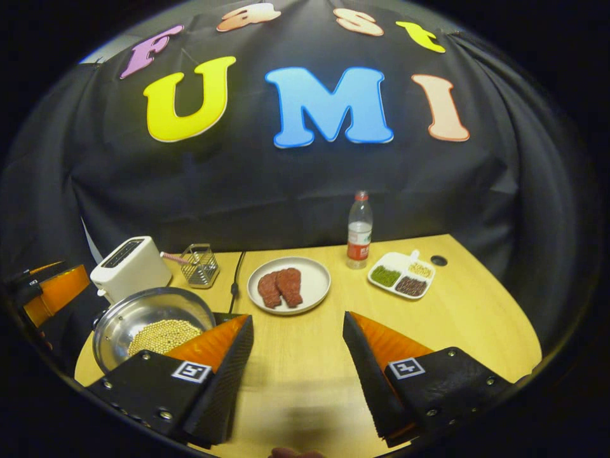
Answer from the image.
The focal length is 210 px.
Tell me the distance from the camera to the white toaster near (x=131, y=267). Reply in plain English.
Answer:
I'd say 30 centimetres.
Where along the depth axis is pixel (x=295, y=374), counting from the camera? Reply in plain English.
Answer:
Pixel (x=295, y=374) sits about 27 centimetres away.
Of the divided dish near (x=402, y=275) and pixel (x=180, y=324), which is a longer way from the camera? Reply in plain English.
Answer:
The divided dish near (x=402, y=275) is more distant.
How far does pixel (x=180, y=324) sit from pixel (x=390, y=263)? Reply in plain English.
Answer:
That's roughly 52 centimetres.
